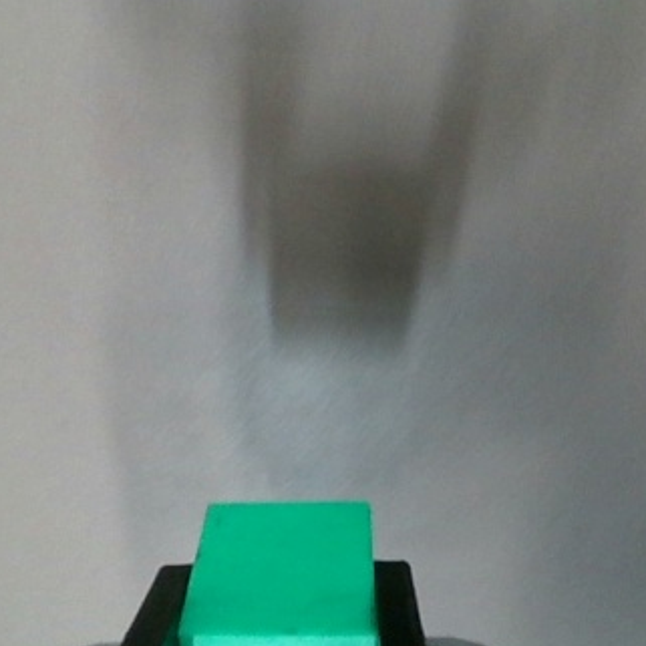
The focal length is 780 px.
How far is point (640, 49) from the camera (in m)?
0.171
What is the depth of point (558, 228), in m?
0.193
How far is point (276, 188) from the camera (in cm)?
19.1
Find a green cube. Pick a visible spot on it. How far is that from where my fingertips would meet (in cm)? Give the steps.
Where the fingertips would meet: pixel (283, 602), depth ≈ 16.4 cm
Green cube: pixel (278, 636), depth ≈ 13.4 cm
Ahead = object depth − fingertip depth = 13.4 − 16.4 = -3.0 cm
Right of the fingertips ≈ 0.1 cm
Down from the fingertips ≈ -0.5 cm
Straight-line distance = √(ahead² + right² + down²) = √((-3.0)² + 0.1² + (-0.5)²) = 3.0 cm
